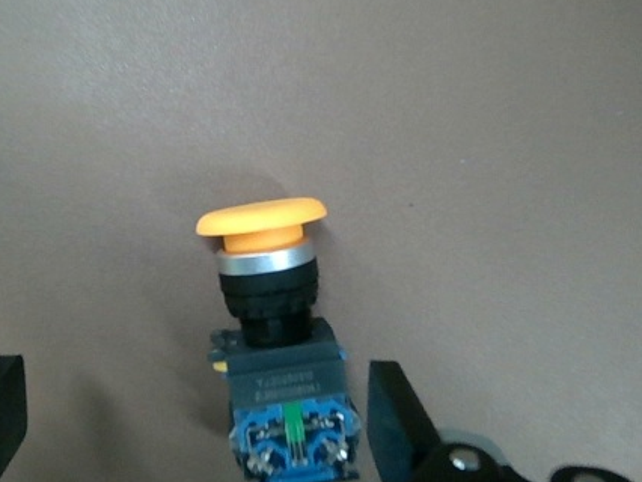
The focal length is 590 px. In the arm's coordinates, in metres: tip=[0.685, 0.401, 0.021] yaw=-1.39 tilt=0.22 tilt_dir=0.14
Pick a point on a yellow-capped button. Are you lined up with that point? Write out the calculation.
Yellow-capped button: pixel (275, 362)
Going straight down, the gripper lands at: (205, 352)
Offset right in the picture ≈ 0.020 m
Offset up in the picture ≈ 0.002 m
Picture right, in the arm's axes = (cos(yaw), sin(yaw)) = (cos(-1.39), sin(-1.39)) = (0.180, -0.984)
Picture up, in the arm's axes = (-sin(yaw), cos(yaw)) = (0.984, 0.180)
Move = offset right × picture right + offset up × picture up = 0.020 × (0.180, -0.984) + 0.002 × (0.984, 0.180) = (0.006, -0.019) m
New position = tip + move = (0.685, 0.401) + (0.006, -0.019) = (0.691, 0.382) m
Distance to move = √(0.006² + (-0.019)²) = 0.01992 m
Lined up (within 0.02 m)? 0.01992 < 0.02, so yes
